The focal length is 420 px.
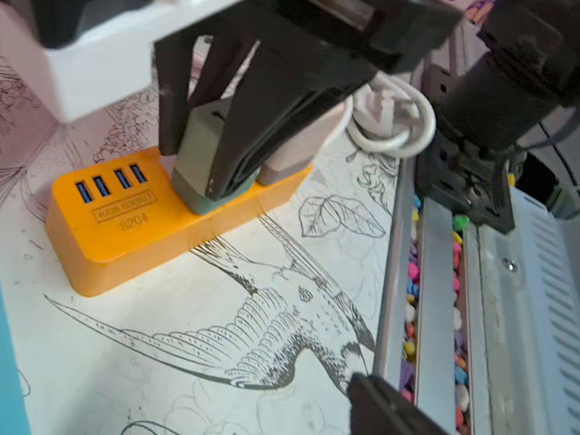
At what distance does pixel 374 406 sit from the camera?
0.103 meters

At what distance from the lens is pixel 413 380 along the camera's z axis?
0.877 ft

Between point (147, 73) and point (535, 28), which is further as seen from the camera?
point (535, 28)

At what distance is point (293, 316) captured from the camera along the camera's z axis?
0.805ft

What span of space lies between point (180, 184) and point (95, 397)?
95mm

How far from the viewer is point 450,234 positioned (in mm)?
357

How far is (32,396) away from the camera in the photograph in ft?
0.510

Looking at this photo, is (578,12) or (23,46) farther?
(578,12)

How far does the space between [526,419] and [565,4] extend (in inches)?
9.34

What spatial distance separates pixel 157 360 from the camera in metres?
0.191

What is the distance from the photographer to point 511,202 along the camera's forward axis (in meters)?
0.402

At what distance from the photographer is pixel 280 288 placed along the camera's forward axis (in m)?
0.250

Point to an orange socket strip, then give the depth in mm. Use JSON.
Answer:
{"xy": [123, 239], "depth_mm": 177}

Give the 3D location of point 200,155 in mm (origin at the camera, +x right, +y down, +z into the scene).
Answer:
(-38, -25, 178)

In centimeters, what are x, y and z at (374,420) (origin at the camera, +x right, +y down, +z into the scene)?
(1.5, 3.9, 10.4)

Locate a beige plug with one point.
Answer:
[298,155]

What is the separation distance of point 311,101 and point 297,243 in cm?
13.3

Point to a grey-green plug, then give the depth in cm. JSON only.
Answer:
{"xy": [197, 174], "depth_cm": 18.5}

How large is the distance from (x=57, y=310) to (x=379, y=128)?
0.924 ft

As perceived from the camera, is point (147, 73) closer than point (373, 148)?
Yes
